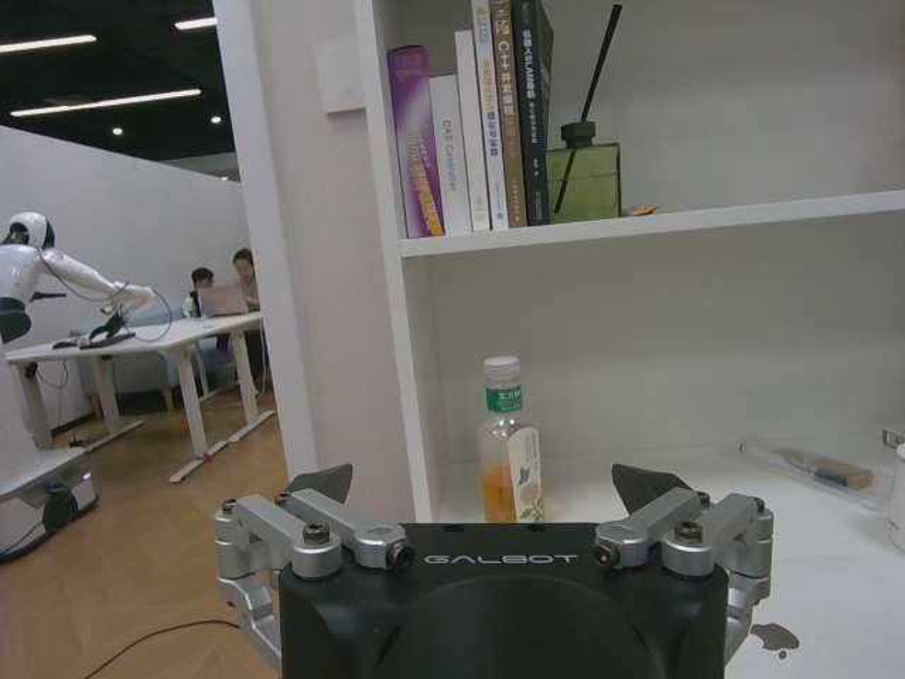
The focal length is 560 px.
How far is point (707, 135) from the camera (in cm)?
75.9
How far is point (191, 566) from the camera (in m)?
2.11
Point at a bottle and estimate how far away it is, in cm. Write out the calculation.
Pixel: (506, 442)
Edges: (478, 441), (537, 437)
Apparent size = √((537 − 478)² + (441 − 437)²) = 59 px
Real size ≈ 6.8 cm
Distance = focal length × real size / apparent size = 560 × 6.8 / 59 = 64.5 cm
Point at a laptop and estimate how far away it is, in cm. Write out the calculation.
Pixel: (224, 300)
Edges: (200, 304), (243, 298)
Apparent size = √((243 − 200)² + (304 − 298)²) = 43 px
Real size ≈ 35.5 cm
Distance = focal length × real size / apparent size = 560 × 35.5 / 43 = 462.3 cm
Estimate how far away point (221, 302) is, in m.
4.37
